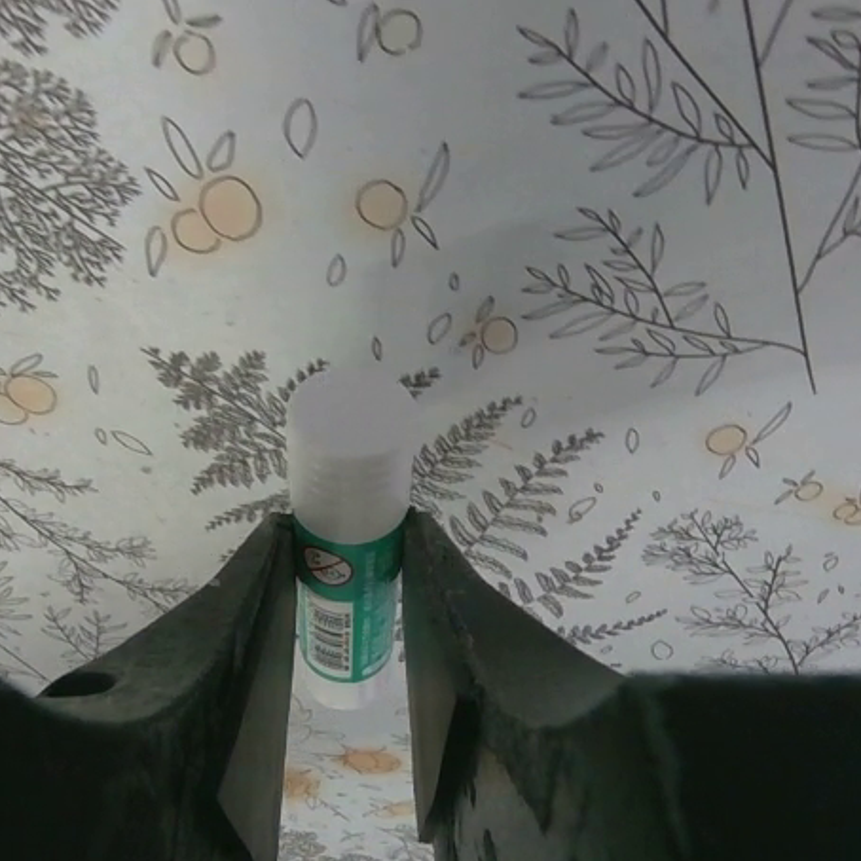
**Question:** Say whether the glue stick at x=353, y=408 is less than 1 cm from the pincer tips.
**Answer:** No.

